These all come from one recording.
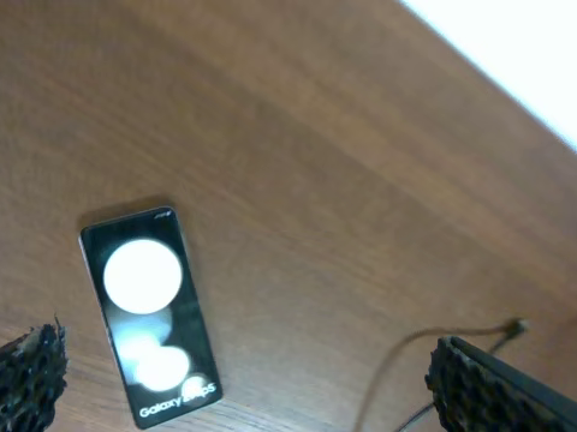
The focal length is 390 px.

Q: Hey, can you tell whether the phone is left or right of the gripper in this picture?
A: Left.
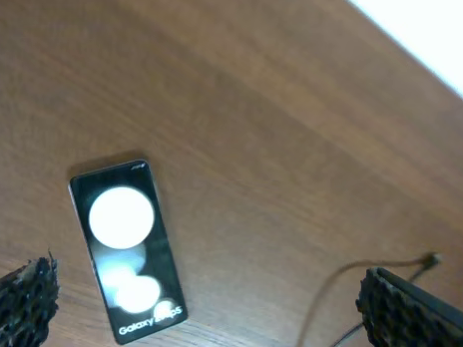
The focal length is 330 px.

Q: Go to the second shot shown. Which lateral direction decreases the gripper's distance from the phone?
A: Left.
